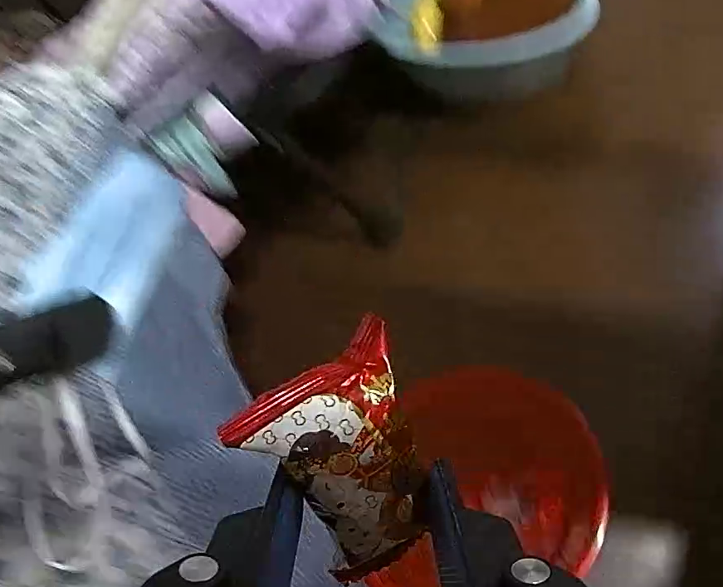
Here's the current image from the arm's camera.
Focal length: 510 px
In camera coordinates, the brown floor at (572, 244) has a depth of 0.630 meters.
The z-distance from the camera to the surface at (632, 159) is 0.652 meters.
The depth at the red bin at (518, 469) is 0.478 meters.
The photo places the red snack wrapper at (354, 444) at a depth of 0.111 meters.
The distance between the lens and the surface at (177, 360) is 0.443 meters.
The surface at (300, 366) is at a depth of 0.708 meters.
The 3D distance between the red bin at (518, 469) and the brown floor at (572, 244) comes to 0.310 meters.
